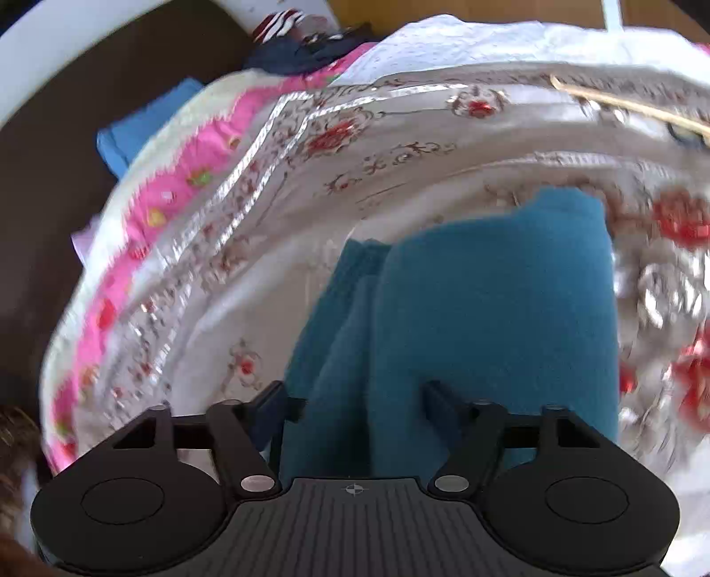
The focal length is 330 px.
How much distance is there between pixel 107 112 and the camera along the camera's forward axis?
627 millimetres

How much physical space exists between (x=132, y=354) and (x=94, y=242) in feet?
1.265

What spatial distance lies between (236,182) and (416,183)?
402 millimetres

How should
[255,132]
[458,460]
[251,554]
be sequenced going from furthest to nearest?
[255,132], [458,460], [251,554]

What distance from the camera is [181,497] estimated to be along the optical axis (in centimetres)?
4.7

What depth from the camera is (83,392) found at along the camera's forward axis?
432mm

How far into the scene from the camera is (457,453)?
67 mm

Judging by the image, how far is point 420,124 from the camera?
47.1 centimetres

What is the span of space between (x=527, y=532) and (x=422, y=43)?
3.198ft

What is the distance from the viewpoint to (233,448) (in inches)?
2.66

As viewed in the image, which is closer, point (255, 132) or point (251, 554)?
point (251, 554)

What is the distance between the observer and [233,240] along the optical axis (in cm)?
47.2

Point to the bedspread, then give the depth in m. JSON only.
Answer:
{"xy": [399, 147], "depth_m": 0.457}

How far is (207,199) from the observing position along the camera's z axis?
0.588 metres

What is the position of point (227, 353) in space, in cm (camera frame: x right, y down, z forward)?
(-14.4, 5.3, 34.6)

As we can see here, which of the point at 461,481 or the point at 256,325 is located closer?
the point at 461,481

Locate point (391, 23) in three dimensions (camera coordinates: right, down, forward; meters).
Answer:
(0.211, -1.736, 1.480)
